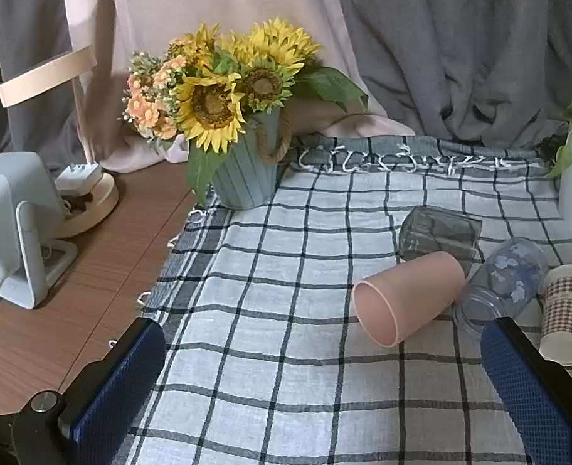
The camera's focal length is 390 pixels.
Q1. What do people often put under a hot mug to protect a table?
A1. A coaster

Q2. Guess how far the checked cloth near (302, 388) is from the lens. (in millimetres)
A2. 348 mm

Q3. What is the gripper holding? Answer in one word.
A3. Nothing

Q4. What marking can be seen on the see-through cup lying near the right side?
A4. It has a pale floral-looking design on it.

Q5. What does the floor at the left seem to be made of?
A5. Wood or wood-look boards

